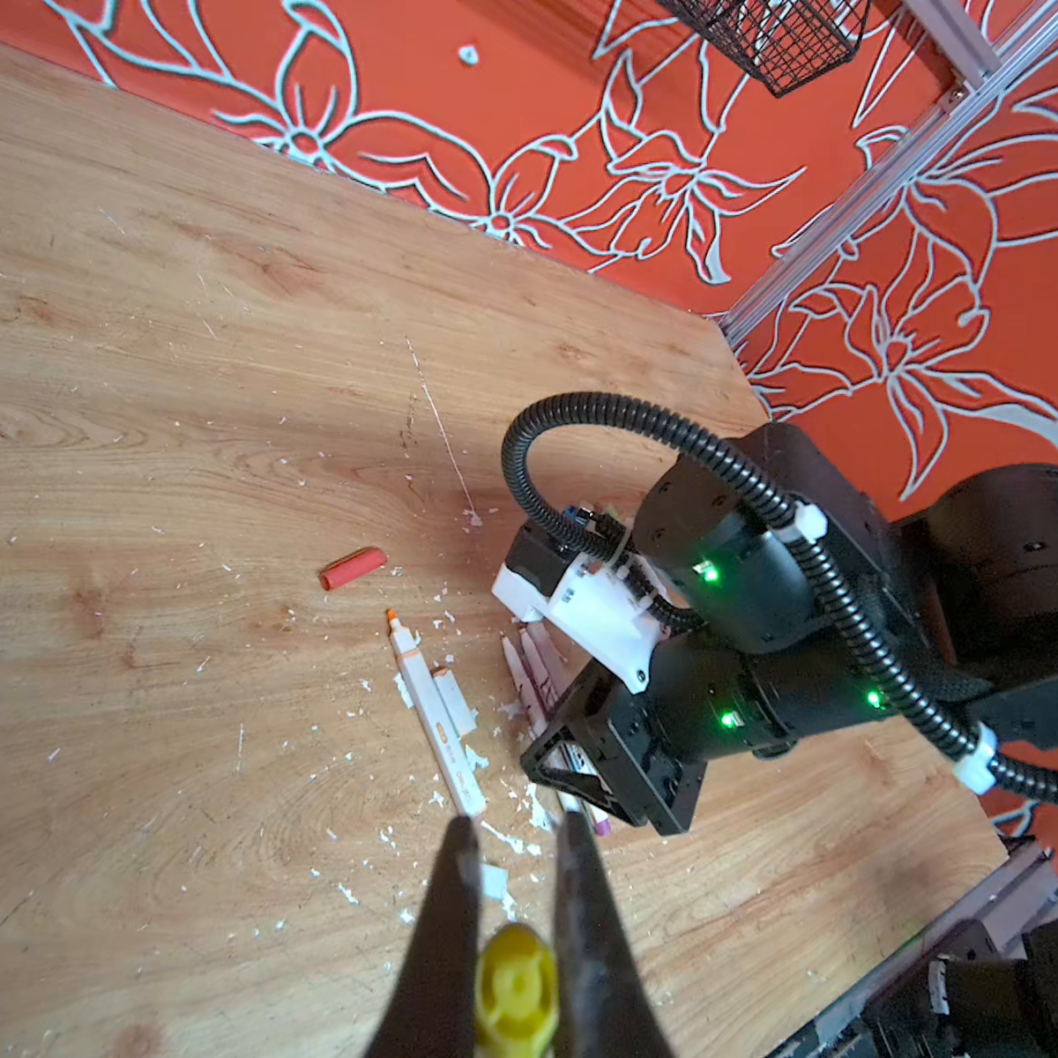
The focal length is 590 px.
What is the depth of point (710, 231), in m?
0.815
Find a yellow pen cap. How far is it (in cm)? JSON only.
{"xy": [514, 994], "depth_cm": 7.5}
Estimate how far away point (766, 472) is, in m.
0.204
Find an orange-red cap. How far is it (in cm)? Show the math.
Position in the image: (353, 568)
Opposite edges: (321, 582), (383, 552)
Apparent span = √((383 - 321)² + (582 - 552)²) = 69 px
Physical span ≈ 4.2 cm
Distance from the camera = focal length × physical span / apparent span = 590 × 4.2 / 69 = 35.9 cm
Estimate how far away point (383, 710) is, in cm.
34.0
